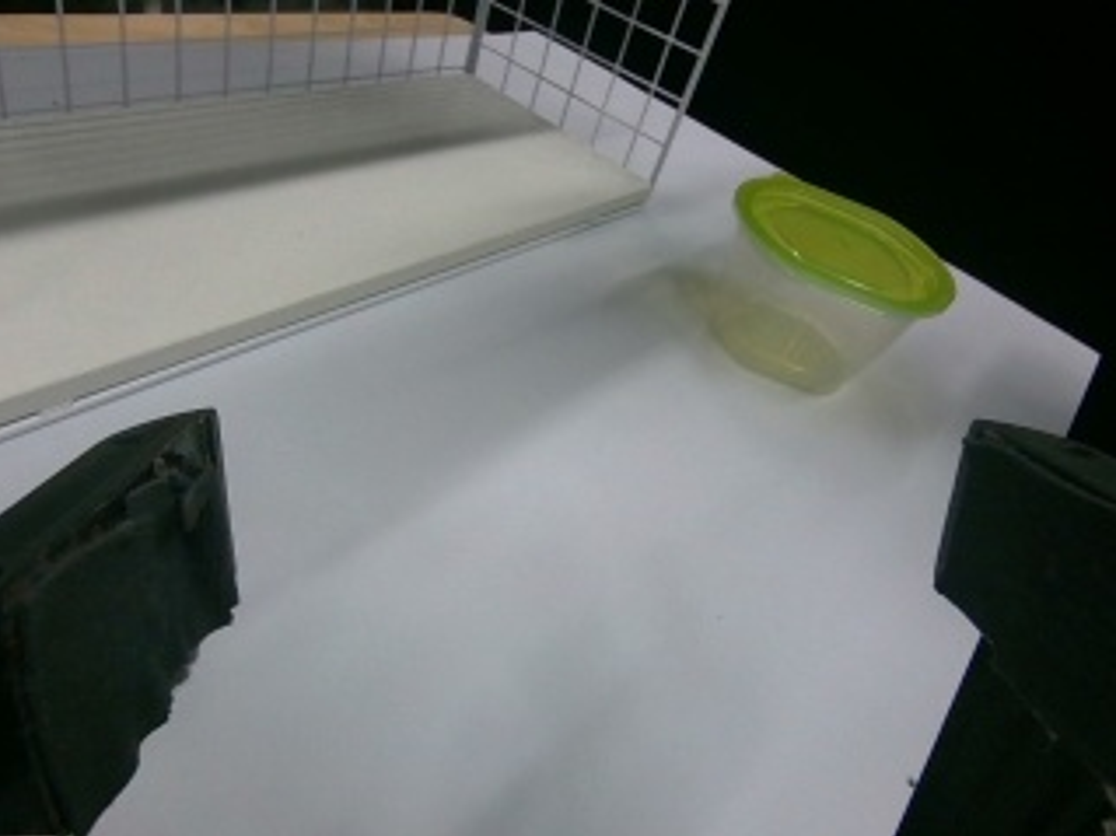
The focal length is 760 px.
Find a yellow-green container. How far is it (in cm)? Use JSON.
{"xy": [830, 281], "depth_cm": 30.3}
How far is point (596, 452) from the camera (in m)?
0.281
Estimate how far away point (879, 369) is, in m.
0.389
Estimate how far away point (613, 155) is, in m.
0.498
